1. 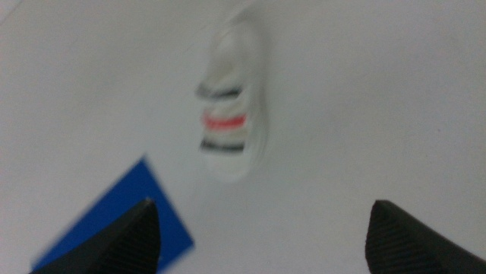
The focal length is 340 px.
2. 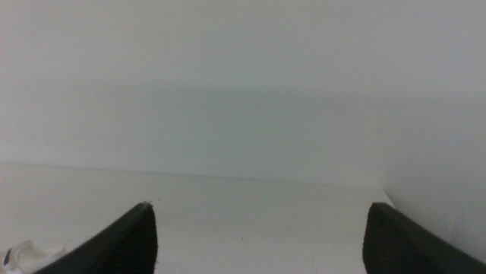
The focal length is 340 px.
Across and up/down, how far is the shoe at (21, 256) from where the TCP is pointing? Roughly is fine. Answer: 28 cm to the left, 21 cm down.
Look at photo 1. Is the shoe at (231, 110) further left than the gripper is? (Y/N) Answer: Y.
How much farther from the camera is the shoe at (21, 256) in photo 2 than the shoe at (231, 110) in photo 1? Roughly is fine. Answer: 16 cm.
